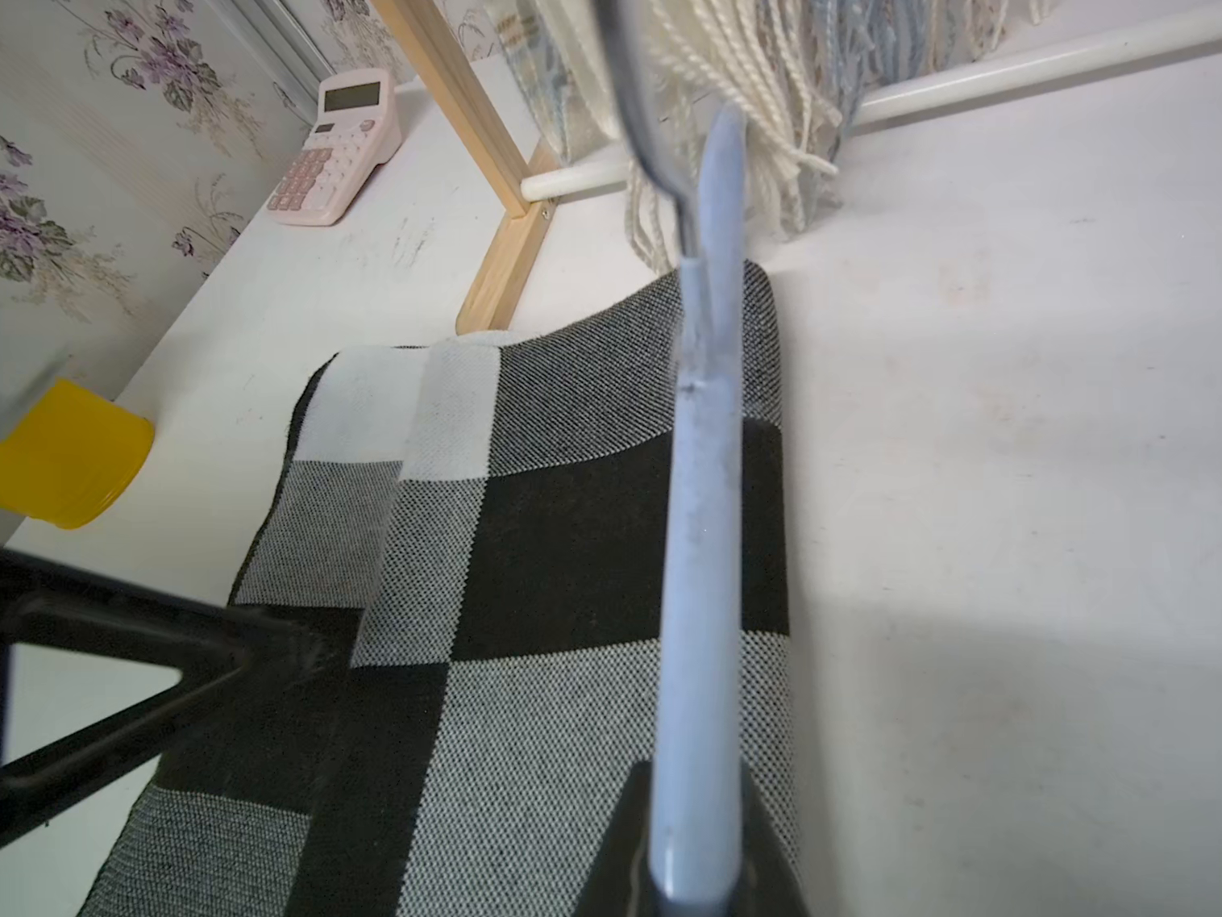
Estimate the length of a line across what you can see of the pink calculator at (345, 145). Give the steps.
Real size ≈ 15.1 cm
Endpoints: (309, 225), (381, 68)
Size in pixels = √((381 − 309)² + (225 − 68)²) = 173 px
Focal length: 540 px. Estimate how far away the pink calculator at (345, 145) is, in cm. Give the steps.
Depth = focal length × real size ÷ size in pixels = 540 × 15.1 ÷ 173 = 47.1 cm
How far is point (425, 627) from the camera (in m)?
0.23
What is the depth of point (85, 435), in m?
0.38
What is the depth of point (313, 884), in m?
0.19
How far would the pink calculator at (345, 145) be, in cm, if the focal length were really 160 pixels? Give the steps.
Depth = focal length × real size ÷ size in pixels = 160 × 15.1 ÷ 173 = 14.0 cm
